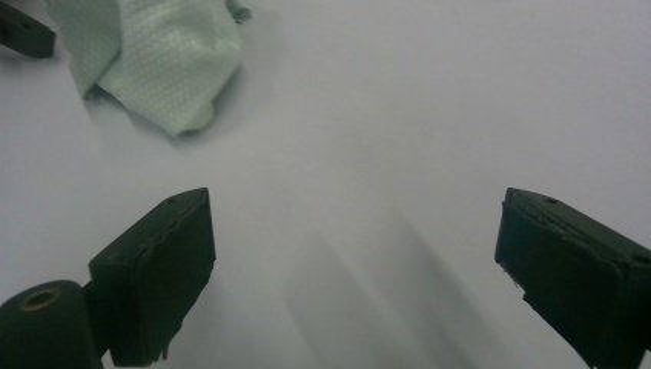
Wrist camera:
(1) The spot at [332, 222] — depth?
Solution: About 0.14 meters
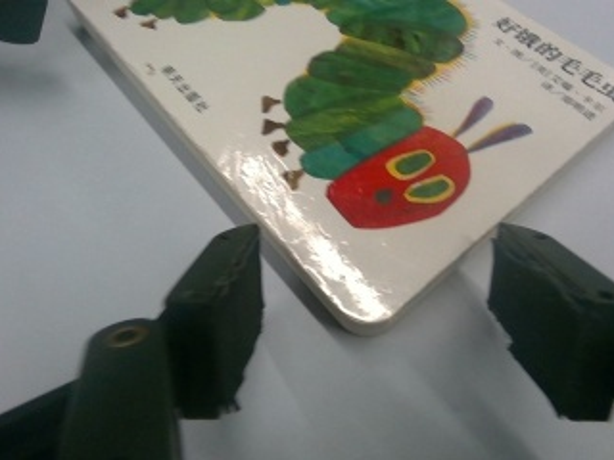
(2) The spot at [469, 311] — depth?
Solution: About 0.11 meters
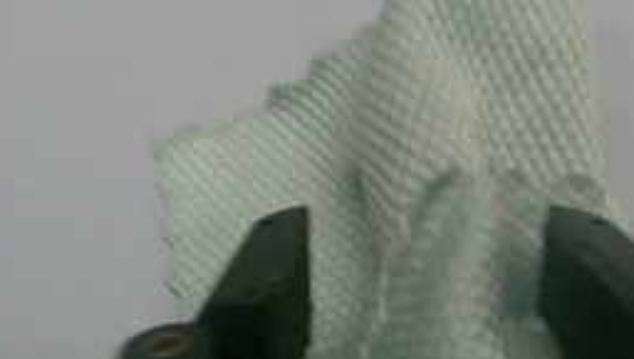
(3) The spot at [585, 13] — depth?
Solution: About 0.11 meters
